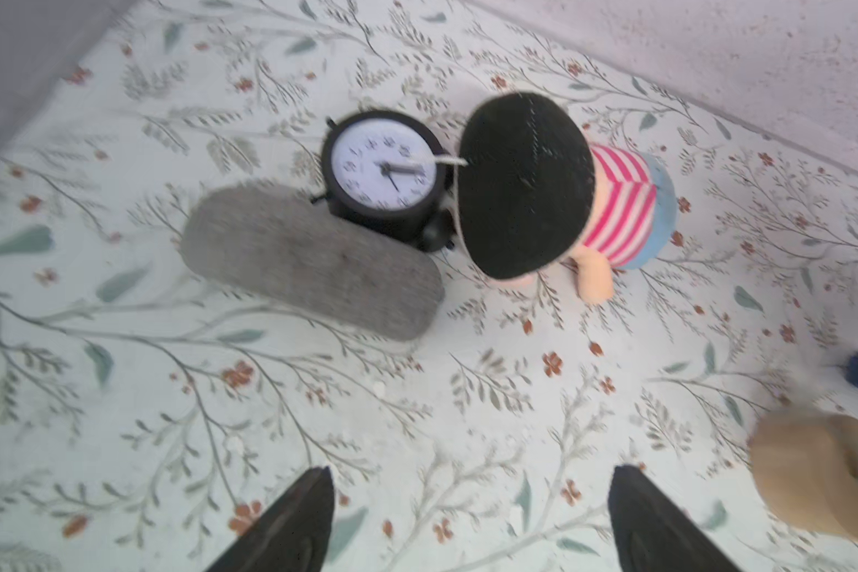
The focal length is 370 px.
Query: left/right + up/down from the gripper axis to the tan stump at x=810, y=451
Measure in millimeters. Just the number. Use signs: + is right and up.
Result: (219, -119)
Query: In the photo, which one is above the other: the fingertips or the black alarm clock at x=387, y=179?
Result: the black alarm clock at x=387, y=179
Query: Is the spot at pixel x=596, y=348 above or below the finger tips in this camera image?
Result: above
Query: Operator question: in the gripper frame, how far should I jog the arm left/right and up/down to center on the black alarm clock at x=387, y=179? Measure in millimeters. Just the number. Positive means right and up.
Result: (-65, 28)
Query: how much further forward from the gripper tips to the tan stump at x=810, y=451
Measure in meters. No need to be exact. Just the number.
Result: 0.11
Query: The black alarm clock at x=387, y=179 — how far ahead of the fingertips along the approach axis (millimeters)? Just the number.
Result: 196
